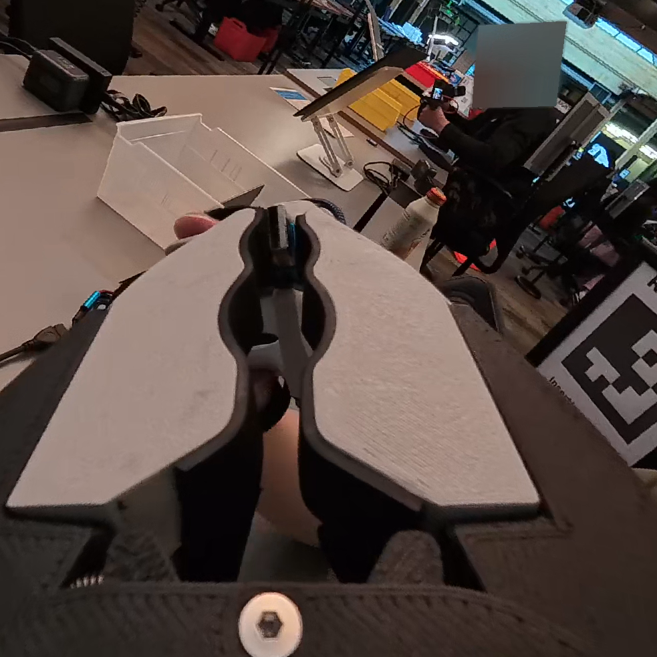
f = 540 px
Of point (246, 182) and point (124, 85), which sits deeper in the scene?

point (124, 85)

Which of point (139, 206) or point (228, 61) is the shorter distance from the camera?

point (139, 206)

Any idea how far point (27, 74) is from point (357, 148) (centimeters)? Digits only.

119.8

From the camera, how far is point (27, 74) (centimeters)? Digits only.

69.8

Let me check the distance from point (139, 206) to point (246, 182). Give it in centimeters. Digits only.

20.3

